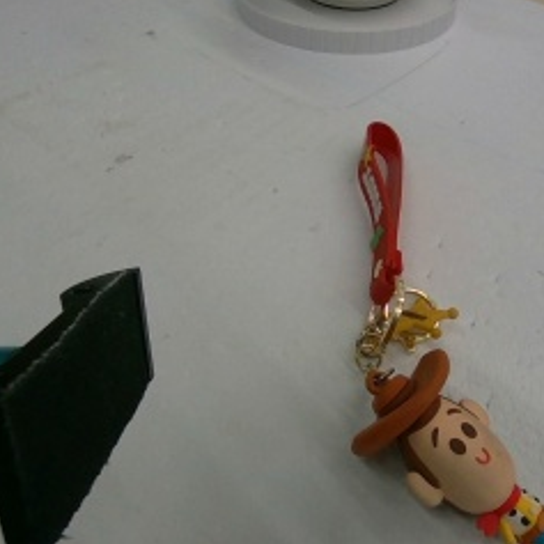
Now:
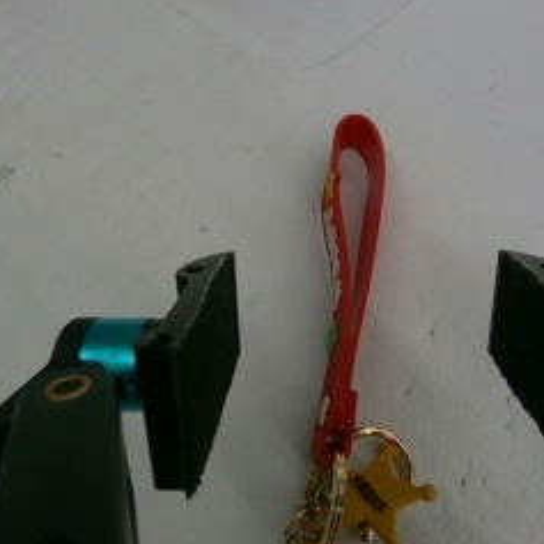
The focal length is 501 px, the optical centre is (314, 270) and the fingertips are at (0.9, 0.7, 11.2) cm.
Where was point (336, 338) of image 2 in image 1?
[381, 233]
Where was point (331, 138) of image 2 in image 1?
[364, 134]
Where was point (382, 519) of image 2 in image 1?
[424, 323]
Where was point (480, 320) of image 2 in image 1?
[472, 239]
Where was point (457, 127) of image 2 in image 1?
[443, 140]
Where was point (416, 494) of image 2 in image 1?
[444, 315]
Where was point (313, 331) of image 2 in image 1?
[359, 243]
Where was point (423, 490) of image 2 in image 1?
[449, 311]
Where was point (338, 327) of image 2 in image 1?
[382, 227]
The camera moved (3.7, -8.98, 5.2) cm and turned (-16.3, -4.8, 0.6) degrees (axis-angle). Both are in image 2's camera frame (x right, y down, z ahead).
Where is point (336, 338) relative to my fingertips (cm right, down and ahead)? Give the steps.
In image 1: (381, 233)
Lens distortion: small
Corrected for the turn = (381, 233) rotated by (16.3, 4.8, -0.6) degrees = (429, 80)
Disparity in y = 80 - 338 = -258 px
Pixels from centre = 80 - 270 = -190 px
Depth = (focal length × move down - pixels from centre × move ahead) / disparity = (501 × (-8.98) - (-190) × 5.2) / (-258) = (-4498.98 - (-988)) / (-258) = -3510.98 / (-258) = 13.6 cm
Right of the camera = (x - centre x) × depth / focal length = (336 - 314) × 13.6 / 501 = 0.6 cm
Down from the camera = (y - centre y) × depth / focal length = (338 - 270) × 13.6 / 501 = 1.8 cm
Offset = (right, down, depth) - fingertips = (0.6, 1.8, 13.6) - (0.9, 0.7, 11.2) = (-0.3, 1.1, 2.4) cm
If I closed now, would that point be between the fingertips? no
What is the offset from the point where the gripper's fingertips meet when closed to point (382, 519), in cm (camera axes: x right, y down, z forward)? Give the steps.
In image 1: (424, 323)
Lens distortion: small
Corrected for the turn = (424, 323) rotated by (16.3, 4.8, -0.6) degrees = (470, 177)
Disparity in y = 177 - 519 = -342 px
Pixels from centre = 177 - 270 = -93 px
Depth = (focal length × move down - pixels from centre × move ahead) / disparity = (501 × (-8.98) - (-93) × 5.2) / (-342) = (-4498.98 - (-483.6)) / (-342) = -4015.38 / (-342) = 11.7 cm
Right of the camera = (x - centre x) × depth / focal length = (382 - 314) × 11.7 / 501 = 1.6 cm
Down from the camera = (y - centre y) × depth / focal length = (519 - 270) × 11.7 / 501 = 5.8 cm
Offset = (right, down, depth) - fingertips = (1.6, 5.8, 11.7) - (0.9, 0.7, 11.2) = (0.7, 5.1, 0.5) cm
If I closed now, would that point be between the fingertips? no
